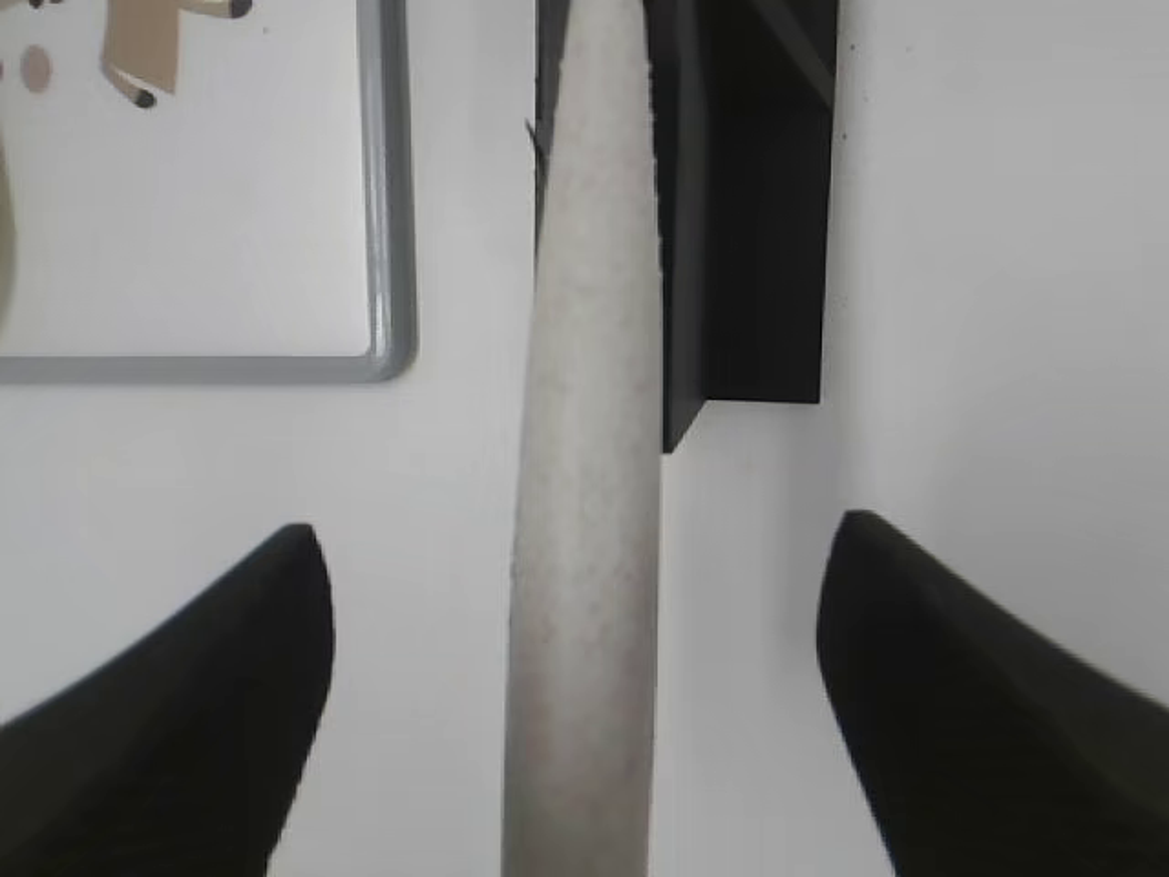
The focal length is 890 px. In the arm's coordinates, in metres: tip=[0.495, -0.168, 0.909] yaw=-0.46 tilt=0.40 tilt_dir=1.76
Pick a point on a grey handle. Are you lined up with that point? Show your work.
Grey handle: pixel (589, 455)
Spot straight below the gripper: (579, 592)
Offset right in the image ≈ 0.003 m
Offset up in the image ≈ 0.021 m
Image right, in the arm's axes = (cos(yaw), sin(yaw)) = (cos(-0.46), sin(-0.46)) = (0.896, -0.444)
Image up, in the arm's axes = (-sin(yaw), cos(yaw)) = (0.444, 0.896)
Move = offset right × image right + offset up × image up = 0.003 × (0.896, -0.444) + 0.021 × (0.444, 0.896) = (0.012, 0.017) m
Goal = tip + move = (0.495, -0.168) + (0.012, 0.017) = (0.507, -0.151) m
Length of the move = √(0.012² + 0.017²) = 0.021 m
Lined up (within 0.02 m)? 0.021 ≥ 0.02, so no
